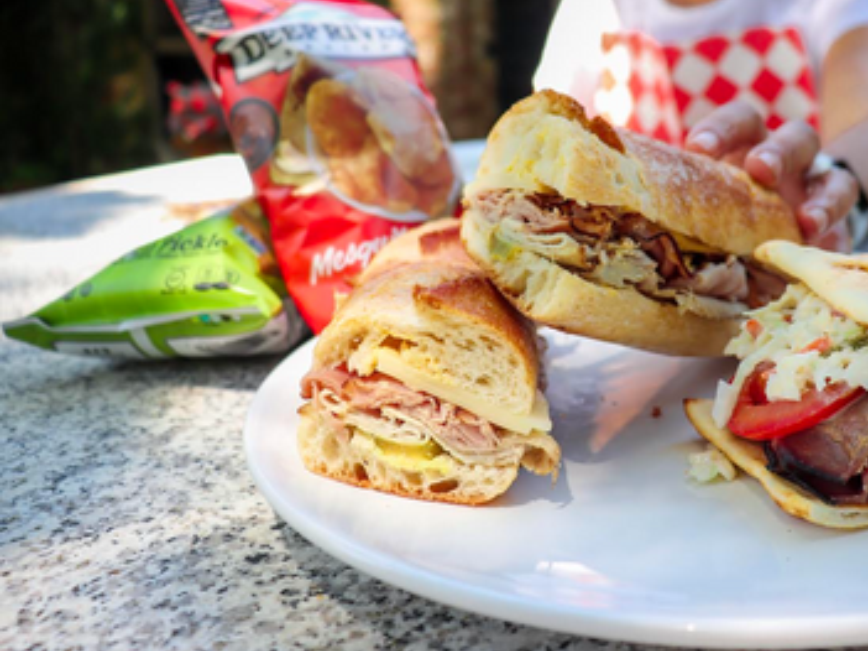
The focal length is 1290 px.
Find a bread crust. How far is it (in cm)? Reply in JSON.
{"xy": [629, 176], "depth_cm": 42.2}
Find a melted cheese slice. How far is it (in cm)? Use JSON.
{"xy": [466, 397], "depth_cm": 37.9}
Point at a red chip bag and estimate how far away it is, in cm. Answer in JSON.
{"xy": [320, 120], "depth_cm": 53.2}
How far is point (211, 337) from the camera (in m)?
0.50
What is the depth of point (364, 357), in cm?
38.6
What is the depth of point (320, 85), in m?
0.53
